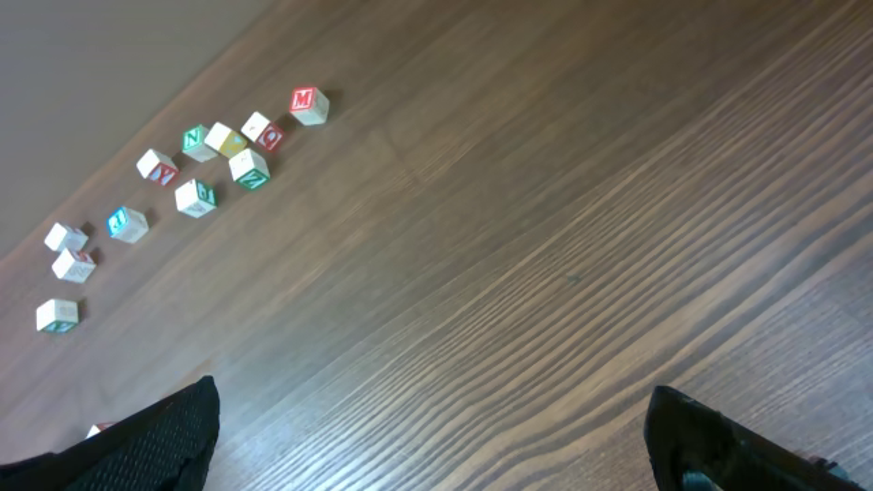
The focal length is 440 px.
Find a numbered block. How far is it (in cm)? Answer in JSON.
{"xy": [310, 104], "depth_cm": 49.4}
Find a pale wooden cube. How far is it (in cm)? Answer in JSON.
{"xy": [64, 237], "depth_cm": 57.5}
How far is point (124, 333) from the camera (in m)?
0.523
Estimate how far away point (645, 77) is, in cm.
40.2
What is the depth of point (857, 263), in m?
0.309
